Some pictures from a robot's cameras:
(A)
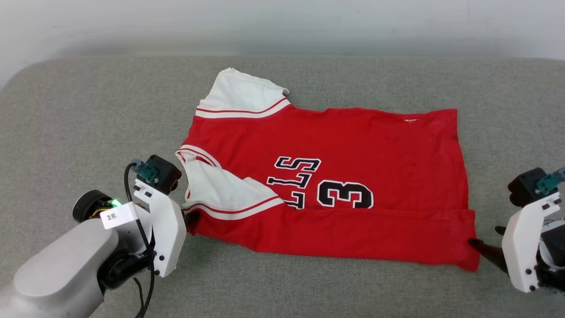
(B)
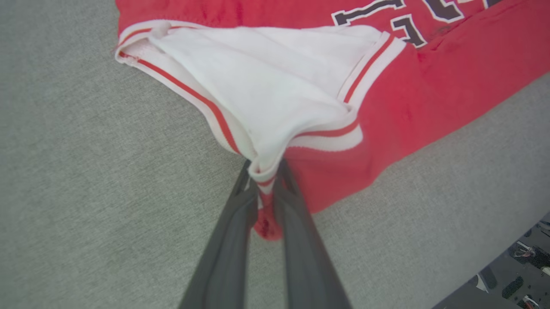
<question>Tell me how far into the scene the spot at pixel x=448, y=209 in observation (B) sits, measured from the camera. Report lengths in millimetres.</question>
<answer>Looks like 164mm.</answer>
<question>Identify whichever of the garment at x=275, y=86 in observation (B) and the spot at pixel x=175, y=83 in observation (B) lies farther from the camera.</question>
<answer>I think the spot at pixel x=175, y=83 in observation (B).</answer>
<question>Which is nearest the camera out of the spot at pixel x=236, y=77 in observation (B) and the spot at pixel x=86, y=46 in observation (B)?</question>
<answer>Should be the spot at pixel x=236, y=77 in observation (B).</answer>
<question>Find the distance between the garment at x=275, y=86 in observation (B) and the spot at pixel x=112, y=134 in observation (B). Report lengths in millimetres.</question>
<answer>Roughly 120mm.</answer>
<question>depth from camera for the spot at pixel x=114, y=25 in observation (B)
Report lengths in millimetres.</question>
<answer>153mm, roughly.</answer>
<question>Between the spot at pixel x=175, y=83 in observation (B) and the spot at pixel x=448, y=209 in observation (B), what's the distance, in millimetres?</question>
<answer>They're about 230mm apart.</answer>
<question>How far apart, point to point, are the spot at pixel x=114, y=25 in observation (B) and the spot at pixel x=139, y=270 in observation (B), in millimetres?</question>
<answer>My estimate is 177mm.</answer>
